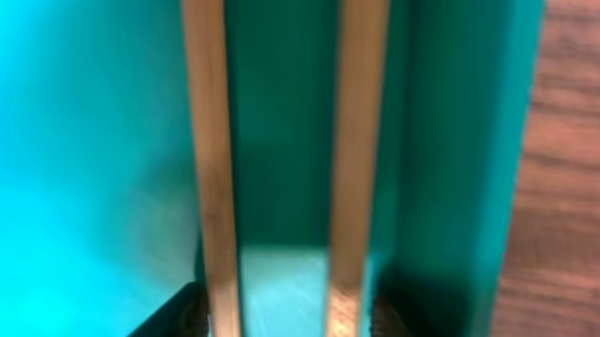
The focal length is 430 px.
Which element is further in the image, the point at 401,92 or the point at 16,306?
the point at 16,306

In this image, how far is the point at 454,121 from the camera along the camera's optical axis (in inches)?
2.98

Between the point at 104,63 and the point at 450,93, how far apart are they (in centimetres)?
6.5

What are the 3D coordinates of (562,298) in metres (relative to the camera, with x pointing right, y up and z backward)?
(0.059, -0.029, -0.098)

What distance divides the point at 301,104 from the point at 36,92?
53 millimetres

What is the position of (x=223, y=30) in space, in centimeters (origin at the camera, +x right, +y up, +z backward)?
(-1.4, 2.5, -7.6)

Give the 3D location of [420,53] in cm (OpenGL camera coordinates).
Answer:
(2.1, 2.1, -7.5)

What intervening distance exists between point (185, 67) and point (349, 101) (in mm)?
32

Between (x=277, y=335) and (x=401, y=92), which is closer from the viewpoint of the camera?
(x=401, y=92)

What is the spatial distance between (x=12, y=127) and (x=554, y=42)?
0.107 m

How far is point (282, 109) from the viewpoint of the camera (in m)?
0.082

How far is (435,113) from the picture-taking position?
0.077 m

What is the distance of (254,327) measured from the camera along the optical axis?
0.103 meters

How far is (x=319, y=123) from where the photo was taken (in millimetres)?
83

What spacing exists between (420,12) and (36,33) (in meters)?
0.071

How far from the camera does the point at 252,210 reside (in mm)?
91

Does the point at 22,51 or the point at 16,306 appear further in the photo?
the point at 16,306

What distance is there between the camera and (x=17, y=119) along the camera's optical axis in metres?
0.085

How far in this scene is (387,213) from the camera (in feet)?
0.289

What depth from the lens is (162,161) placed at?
3.46 inches

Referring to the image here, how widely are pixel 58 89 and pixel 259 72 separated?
0.041m
